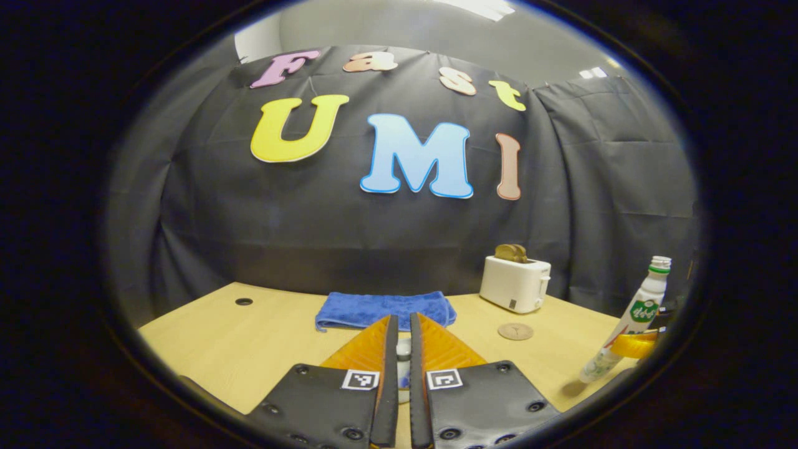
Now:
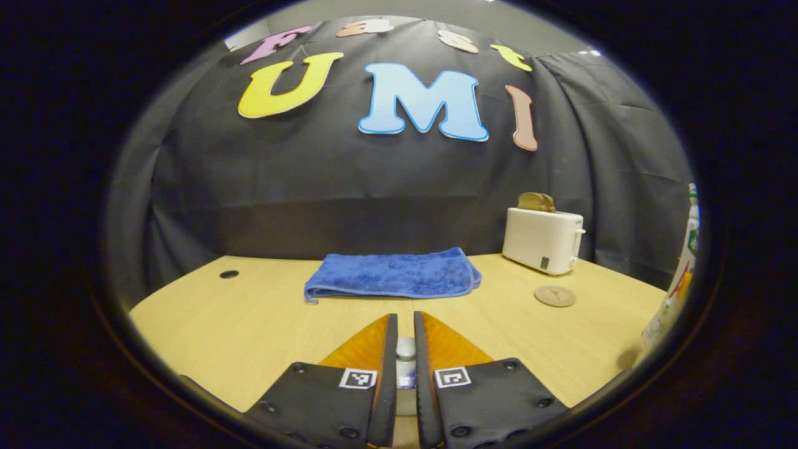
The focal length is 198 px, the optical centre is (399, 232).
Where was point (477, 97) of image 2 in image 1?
[467, 151]
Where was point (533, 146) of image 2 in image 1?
[516, 195]
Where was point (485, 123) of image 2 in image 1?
[472, 180]
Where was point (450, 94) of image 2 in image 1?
[442, 151]
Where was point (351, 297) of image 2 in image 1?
[353, 328]
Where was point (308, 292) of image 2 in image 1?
[318, 323]
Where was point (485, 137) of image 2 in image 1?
[470, 194]
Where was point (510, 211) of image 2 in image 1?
[487, 259]
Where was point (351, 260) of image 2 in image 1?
[351, 299]
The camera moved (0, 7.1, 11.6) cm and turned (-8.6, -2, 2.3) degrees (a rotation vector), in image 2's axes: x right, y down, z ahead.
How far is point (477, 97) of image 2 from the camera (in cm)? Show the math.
Same point in image 1: (467, 151)
Lens distortion: too large to triangulate
Depth by eye ≈ 51.1 cm
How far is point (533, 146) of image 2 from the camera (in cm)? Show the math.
Same point in image 1: (516, 195)
Lens distortion: too large to triangulate
Depth by eye ≈ 57.3 cm
